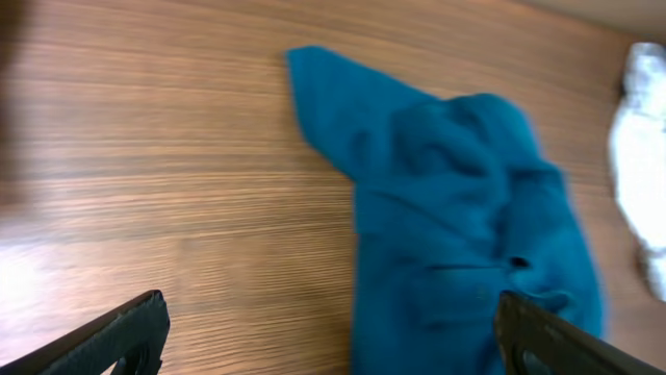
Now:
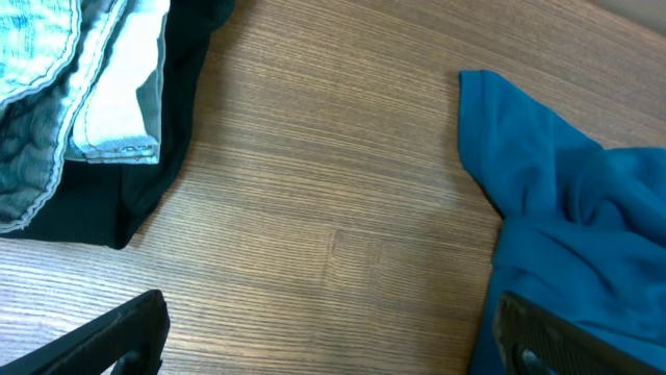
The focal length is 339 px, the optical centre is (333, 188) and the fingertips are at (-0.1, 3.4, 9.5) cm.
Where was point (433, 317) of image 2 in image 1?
[306, 300]
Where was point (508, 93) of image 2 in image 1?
[337, 65]
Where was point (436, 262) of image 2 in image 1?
[299, 245]
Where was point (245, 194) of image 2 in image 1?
[60, 228]
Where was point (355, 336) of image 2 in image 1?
[225, 344]
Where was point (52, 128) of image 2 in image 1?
out of view
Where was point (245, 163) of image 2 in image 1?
[52, 194]
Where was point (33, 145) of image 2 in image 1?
out of view
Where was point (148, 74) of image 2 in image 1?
out of view
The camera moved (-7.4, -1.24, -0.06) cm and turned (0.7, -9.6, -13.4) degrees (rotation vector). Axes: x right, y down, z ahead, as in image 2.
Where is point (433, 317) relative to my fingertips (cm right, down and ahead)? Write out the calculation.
Match in image 1: (306, 300)
Lens distortion: small
Without the rotation = (306, 300) rotated by (-0.7, 9.6, 13.4) degrees = (337, 301)
Parallax in x = 337 - 433 = -96 px
Pixels from centre = 337 - 333 = 4 px
Depth = (focal length * move right - pixels from centre * move ahead) / parallax = (339 * (-7.4) - 4 * (-0.06)) / (-96) = (-2508.6 - (-0.24)) / (-96) = -2508.36 / (-96) = 26.1 cm
Right of the camera = (x - centre x) * depth / focal length = (433 - 333) * 26.1 / 339 = 7.7 cm
Down from the camera = (y - centre y) * depth / focal length = (317 - 188) * 26.1 / 339 = 9.9 cm
From the fingertips = (right, down, depth) - fingertips = (7.7, 9.9, 26.1) - (-0.1, 3.4, 9.5) = (7.8, 6.5, 16.6) cm
Would closing now pinch that exact spot? no
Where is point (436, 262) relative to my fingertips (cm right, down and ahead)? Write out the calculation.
Match in image 1: (299, 245)
Lens distortion: small
Without the rotation = (299, 245) rotated by (-0.7, 9.6, 13.4) degrees = (343, 246)
Parallax in x = 343 - 436 = -93 px
Pixels from centre = 343 - 333 = 10 px
Depth = (focal length * move right - pixels from centre * move ahead) / parallax = (339 * (-7.4) - 10 * (-0.06)) / (-93) = (-2508.6 - (-0.6)) / (-93) = -2508 / (-93) = 27.0 cm
Right of the camera = (x - centre x) * depth / focal length = (436 - 333) * 27.0 / 339 = 8.2 cm
Down from the camera = (y - centre y) * depth / focal length = (262 - 188) * 27.0 / 339 = 5.9 cm
From the fingertips = (right, down, depth) - fingertips = (8.2, 5.9, 27.0) - (-0.1, 3.4, 9.5) = (8.3, 2.5, 17.5) cm
Would closing now pinch that exact spot? no
